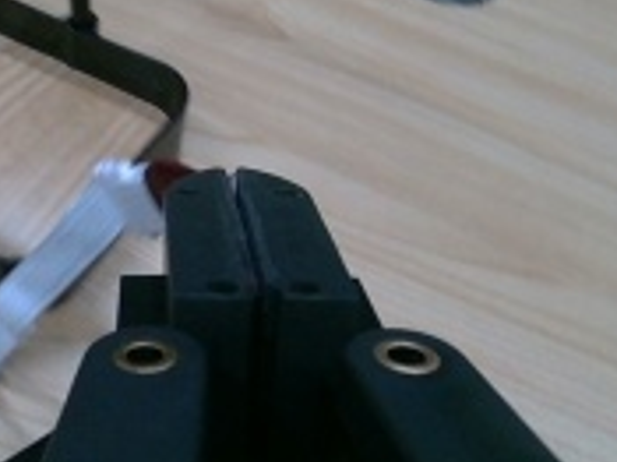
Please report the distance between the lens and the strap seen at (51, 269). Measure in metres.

~0.202 m

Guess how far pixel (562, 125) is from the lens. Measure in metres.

~0.327 m

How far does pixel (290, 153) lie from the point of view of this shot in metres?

~0.290 m

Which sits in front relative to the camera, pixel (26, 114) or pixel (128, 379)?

Pixel (128, 379)

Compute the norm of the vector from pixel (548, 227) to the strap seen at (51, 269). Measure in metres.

~0.178 m

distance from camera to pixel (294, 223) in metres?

~0.096 m

